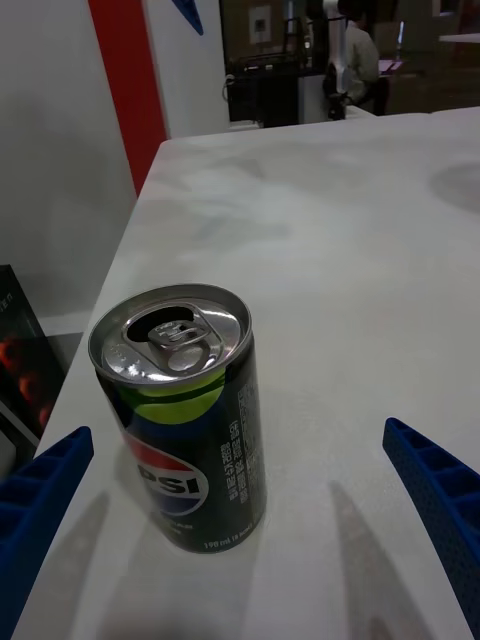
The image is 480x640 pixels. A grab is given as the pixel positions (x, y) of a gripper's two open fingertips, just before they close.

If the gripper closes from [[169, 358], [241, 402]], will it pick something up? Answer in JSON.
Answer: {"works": false, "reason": "too_narrow"}

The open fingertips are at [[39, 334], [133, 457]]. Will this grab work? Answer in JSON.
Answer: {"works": false, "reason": "finger_hits_object"}

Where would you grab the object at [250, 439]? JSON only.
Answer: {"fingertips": [[79, 417], [282, 369]]}

